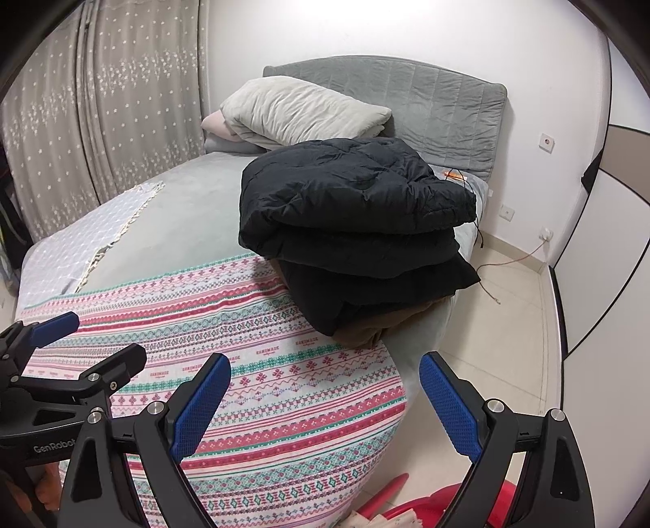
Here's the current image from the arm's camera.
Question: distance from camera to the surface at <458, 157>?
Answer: ~116 centimetres

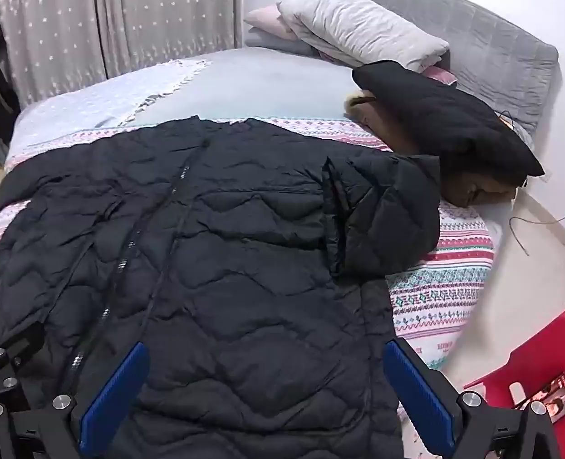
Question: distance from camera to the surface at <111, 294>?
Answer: ~27 centimetres

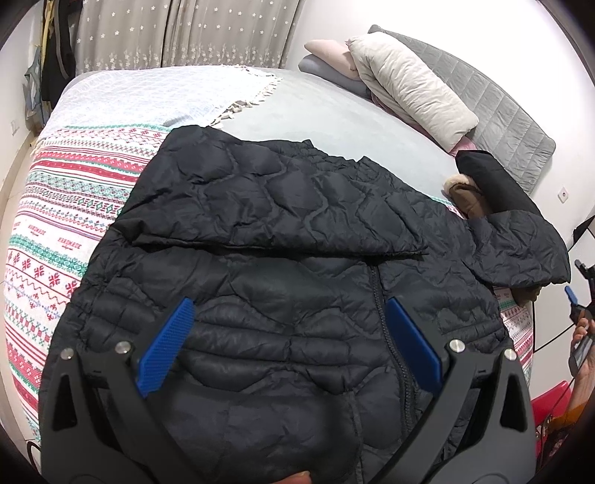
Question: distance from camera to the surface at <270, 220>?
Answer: ~22 centimetres

